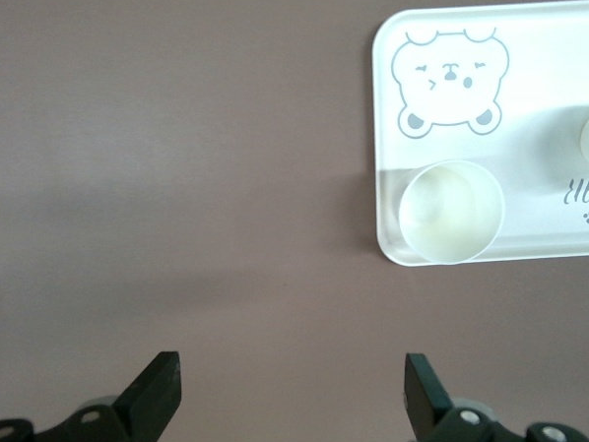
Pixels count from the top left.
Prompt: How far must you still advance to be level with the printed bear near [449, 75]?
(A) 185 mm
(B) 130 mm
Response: A

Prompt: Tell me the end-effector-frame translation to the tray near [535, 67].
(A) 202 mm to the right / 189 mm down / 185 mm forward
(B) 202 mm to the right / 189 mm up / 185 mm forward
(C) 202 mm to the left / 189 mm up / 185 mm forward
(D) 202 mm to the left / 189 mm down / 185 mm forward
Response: B

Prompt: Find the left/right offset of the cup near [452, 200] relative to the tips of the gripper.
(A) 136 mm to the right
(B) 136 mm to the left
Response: A

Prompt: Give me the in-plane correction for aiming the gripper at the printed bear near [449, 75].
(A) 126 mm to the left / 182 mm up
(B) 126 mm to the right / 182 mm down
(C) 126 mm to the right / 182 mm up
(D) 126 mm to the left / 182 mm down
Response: C

